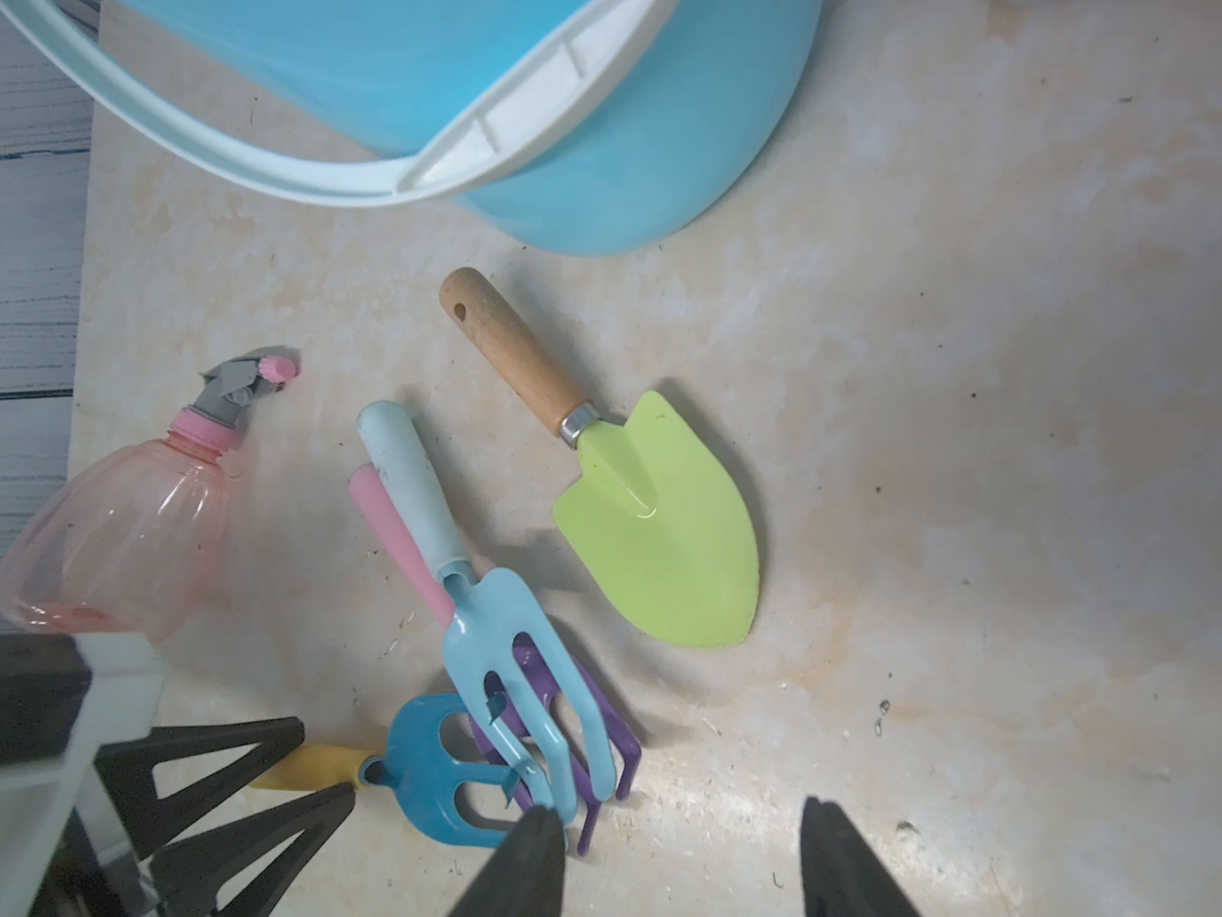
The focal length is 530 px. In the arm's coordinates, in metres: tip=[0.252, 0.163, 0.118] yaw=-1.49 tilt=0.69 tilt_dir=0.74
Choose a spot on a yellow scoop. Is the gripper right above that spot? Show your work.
Yellow scoop: at (654, 522)
Going straight down, the gripper lands at: (820, 681)
Error right in the image ≈ -0.064 m
Error up in the image ≈ 0.052 m
Image right, in the arm's axes = (cos(yaw), sin(yaw)) = (cos(-1.49), sin(-1.49)) = (0.081, -0.997)
Image up, in the arm's axes = (-sin(yaw), cos(yaw)) = (0.997, 0.081)
Move = error right × image right + error up × image up = -0.064 × (0.081, -0.997) + 0.052 × (0.997, 0.081) = (0.047, 0.068) m
Goal = tip + move = (0.252, 0.163) + (0.047, 0.068) = (0.299, 0.231) m
Length of the move = √(0.047² + 0.068²) = 0.083 m
Lined up (within 0.02 m)? 0.083 ≥ 0.02, so no
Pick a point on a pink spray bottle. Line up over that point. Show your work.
Pink spray bottle: at (113, 562)
Going straight down, the gripper lands at: (820, 681)
Error right in the image ≈ -0.391 m
Error up in the image ≈ 0.033 m
Image right, in the arm's axes = (cos(yaw), sin(yaw)) = (cos(-1.49), sin(-1.49)) = (0.081, -0.997)
Image up, in the arm's axes = (-sin(yaw), cos(yaw)) = (0.997, 0.081)
Move = error right × image right + error up × image up = -0.391 × (0.081, -0.997) + 0.033 × (0.997, 0.081) = (0.001, 0.393) m
Goal = tip + move = (0.252, 0.163) + (0.001, 0.393) = (0.253, 0.556) m
Length of the move = √(0.001² + 0.393²) = 0.393 m
Lined up already (within 0.02 m)? 0.393 ≥ 0.02, so no
